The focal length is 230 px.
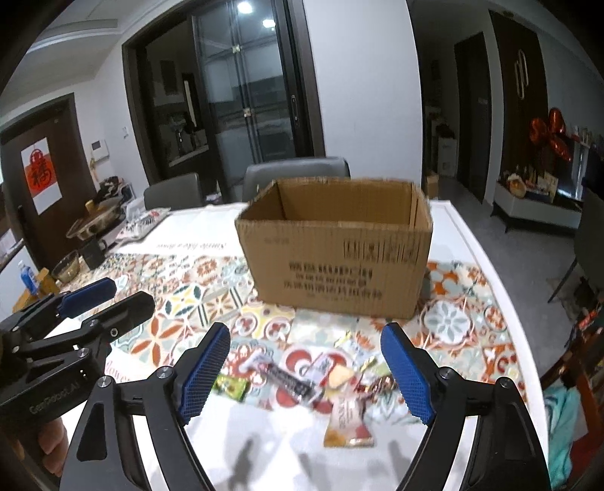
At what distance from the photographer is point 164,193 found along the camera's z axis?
0.889 meters

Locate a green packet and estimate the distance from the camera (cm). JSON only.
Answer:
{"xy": [232, 387], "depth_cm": 24.1}

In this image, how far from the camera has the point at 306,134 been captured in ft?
4.338

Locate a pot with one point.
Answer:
(96,221)

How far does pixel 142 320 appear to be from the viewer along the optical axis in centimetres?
11.6

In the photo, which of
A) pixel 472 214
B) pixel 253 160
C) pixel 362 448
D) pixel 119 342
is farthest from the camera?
pixel 472 214

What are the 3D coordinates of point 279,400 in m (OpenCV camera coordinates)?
(-0.030, 0.163, 0.234)

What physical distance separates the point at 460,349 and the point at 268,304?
0.294 metres

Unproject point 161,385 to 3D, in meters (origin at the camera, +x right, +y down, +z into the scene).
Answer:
(-0.053, 0.046, 0.064)

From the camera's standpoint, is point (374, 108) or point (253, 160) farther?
point (253, 160)

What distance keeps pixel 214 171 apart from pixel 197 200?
34.82 inches

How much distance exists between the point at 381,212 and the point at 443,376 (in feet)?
1.044

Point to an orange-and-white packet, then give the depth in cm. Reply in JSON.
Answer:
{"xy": [347, 425], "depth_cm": 18.5}

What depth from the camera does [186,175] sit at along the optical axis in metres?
0.876

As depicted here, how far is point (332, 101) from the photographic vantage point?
108.7 centimetres

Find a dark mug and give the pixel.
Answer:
(93, 254)

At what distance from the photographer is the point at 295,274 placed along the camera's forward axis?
297 millimetres

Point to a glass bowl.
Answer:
(66, 266)

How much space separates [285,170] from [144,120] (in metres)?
1.733

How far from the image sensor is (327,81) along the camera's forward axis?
101.5 centimetres

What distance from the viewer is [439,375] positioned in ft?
0.235

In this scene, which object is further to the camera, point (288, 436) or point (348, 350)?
point (348, 350)

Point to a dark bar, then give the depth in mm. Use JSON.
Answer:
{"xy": [291, 382], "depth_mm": 239}
